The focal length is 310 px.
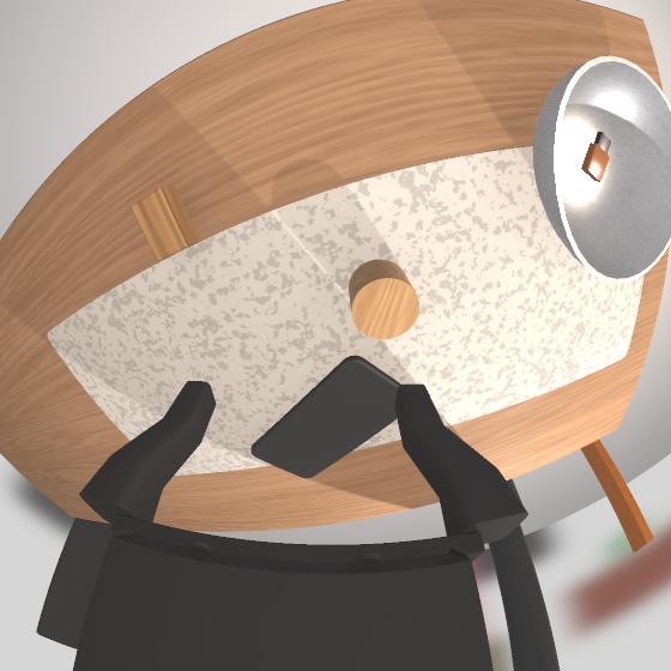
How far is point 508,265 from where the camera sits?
0.612 ft

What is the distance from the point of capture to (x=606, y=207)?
0.15m

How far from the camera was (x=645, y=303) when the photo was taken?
0.663ft

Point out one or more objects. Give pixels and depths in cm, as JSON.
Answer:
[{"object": "phone", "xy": [331, 419], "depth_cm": 25.0}, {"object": "cylinder", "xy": [382, 300], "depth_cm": 16.6}, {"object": "plug", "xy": [597, 157], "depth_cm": 12.8}, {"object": "block", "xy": [164, 222], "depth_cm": 15.0}, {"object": "bowl", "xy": [626, 194], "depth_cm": 13.6}]

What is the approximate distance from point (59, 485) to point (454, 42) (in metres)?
0.85

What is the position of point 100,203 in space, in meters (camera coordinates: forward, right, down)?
(0.156, -0.162, -0.091)

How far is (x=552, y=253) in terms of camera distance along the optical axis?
180 mm

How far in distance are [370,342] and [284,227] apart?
0.10 m

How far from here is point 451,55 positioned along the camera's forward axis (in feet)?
0.38

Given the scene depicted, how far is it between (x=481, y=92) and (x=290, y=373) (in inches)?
9.18

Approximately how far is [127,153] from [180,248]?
0.08 meters

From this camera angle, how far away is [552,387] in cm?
25.2

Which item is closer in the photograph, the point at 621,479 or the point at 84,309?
the point at 84,309

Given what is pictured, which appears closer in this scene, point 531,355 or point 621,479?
point 531,355

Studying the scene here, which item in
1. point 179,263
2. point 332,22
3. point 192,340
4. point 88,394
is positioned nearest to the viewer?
point 332,22

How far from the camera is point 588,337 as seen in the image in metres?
0.22

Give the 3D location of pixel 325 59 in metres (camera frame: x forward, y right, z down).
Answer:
(0.121, -0.006, -0.150)

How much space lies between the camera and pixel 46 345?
0.716 feet
